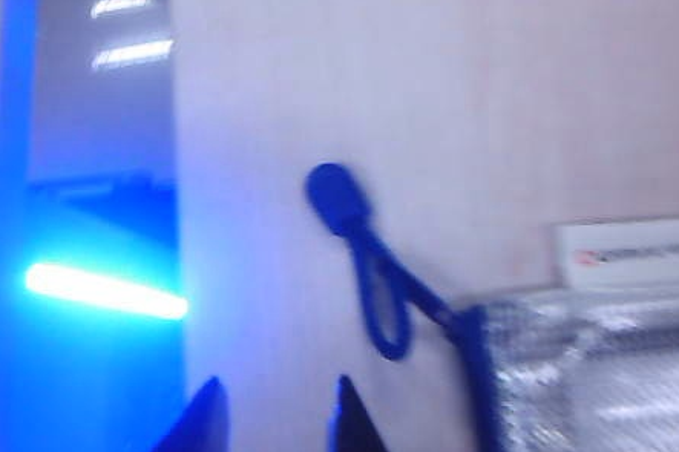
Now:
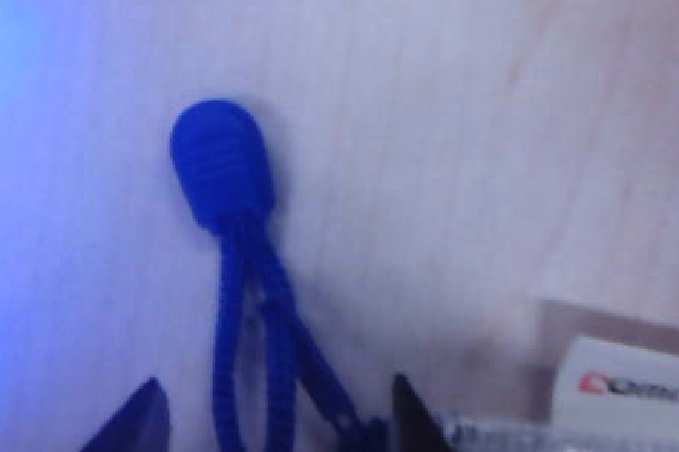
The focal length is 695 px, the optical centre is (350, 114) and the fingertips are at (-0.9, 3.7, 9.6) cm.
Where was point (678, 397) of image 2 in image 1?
[645, 253]
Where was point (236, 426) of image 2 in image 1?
[380, 330]
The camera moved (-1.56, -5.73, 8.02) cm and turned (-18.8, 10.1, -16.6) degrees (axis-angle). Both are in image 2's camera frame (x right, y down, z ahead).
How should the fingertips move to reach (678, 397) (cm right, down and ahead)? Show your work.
Same point in image 1: (645, 253)
Lens distortion: small
Corrected for the turn = (645, 253) rotated by (18.8, -10.1, 16.6) degrees = (489, 80)
Shift in y = 80 − 397 = -317 px
Pixels from centre = 80 − 114 = -34 px
Depth = (focal length × move down − pixels from centre × move ahead) / shift = (695 × (-5.73) − (-34) × 8.02) / (-317) = (-3982.35 − (-272.68)) / (-317) = -3709.67 / (-317) = 11.7 cm
Right of the camera = (x − centre x) × depth / focal length = (678 − 350) × 11.7 / 695 = 5.5 cm
Down from the camera = (y − centre y) × depth / focal length = (397 − 114) × 11.7 / 695 = 4.8 cm
From the fingertips = (right, down, depth) − fingertips = (5.5, 4.8, 11.7) − (-0.9, 3.7, 9.6) = (6.4, 1.1, 2.1) cm
Would the fingertips close on that exact spot? no
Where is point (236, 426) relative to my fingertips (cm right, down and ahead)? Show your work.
Same point in image 1: (380, 330)
Lens distortion: small
Corrected for the turn = (380, 330) rotated by (18.8, -10.1, 16.6) degrees = (230, 81)
Shift in y = 81 − 426 = -345 px
Pixels from centre = 81 − 114 = -33 px
Depth = (focal length × move down − pixels from centre × move ahead) / shift = (695 × (-5.73) − (-33) × 8.02) / (-345) = (-3982.35 − (-264.66)) / (-345) = -3717.69 / (-345) = 10.8 cm
Right of the camera = (x − centre x) × depth / focal length = (236 − 350) × 10.8 / 695 = -1.8 cm
Down from the camera = (y − centre y) × depth / focal length = (426 − 114) × 10.8 / 695 = 4.8 cm
From the fingertips = (right, down, depth) − fingertips = (-1.8, 4.8, 10.8) − (-0.9, 3.7, 9.6) = (-0.9, 1.1, 1.2) cm
Would the fingertips close on that exact spot? maybe
